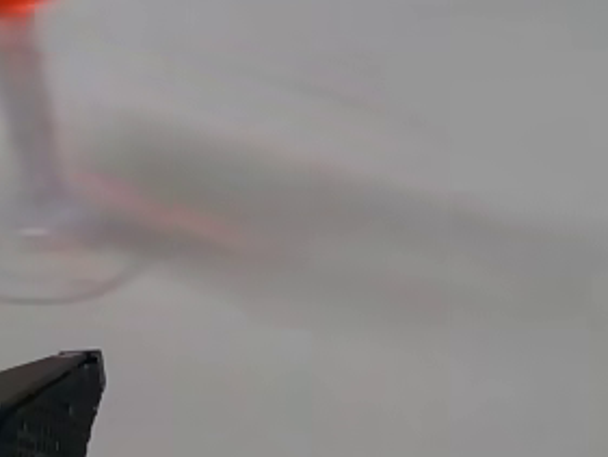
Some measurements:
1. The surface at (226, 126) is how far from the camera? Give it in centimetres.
34 cm
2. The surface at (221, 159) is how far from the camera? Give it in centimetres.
32 cm
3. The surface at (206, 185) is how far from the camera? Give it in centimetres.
31 cm
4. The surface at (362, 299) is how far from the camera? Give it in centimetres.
27 cm
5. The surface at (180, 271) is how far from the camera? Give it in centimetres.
28 cm
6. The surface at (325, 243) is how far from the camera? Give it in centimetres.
29 cm
